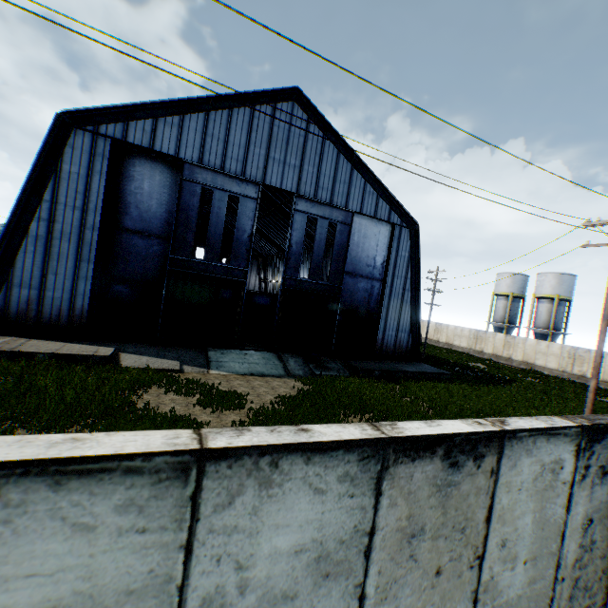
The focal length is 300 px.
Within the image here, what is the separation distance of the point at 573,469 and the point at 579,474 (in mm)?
158

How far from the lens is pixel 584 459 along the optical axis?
3102mm

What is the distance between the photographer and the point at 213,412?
1080 cm

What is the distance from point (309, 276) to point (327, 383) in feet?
25.1

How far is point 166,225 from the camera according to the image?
17672mm

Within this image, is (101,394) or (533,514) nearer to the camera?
(533,514)

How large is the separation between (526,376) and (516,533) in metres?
34.0

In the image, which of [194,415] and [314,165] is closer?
[194,415]

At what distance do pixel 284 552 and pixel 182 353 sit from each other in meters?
16.2

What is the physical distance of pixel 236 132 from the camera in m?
18.3

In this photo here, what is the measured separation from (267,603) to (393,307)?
2367 centimetres

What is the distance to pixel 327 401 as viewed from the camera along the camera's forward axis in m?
13.4

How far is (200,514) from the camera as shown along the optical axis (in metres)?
1.57

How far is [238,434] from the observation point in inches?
68.4

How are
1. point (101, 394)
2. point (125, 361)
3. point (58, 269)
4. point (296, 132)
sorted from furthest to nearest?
1. point (296, 132)
2. point (58, 269)
3. point (125, 361)
4. point (101, 394)

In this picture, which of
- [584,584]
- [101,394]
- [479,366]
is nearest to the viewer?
[584,584]

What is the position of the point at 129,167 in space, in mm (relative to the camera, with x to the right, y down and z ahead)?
(-9578, -7490, 16703)

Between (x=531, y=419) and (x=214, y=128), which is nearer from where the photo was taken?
(x=531, y=419)

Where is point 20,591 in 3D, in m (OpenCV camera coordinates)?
(-1.20, 1.21, 1.29)

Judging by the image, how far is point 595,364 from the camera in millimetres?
11727

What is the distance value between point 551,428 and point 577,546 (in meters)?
1.56

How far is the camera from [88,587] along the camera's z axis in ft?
4.55

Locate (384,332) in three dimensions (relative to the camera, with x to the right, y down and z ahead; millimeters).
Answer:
(6350, 2292, 24047)
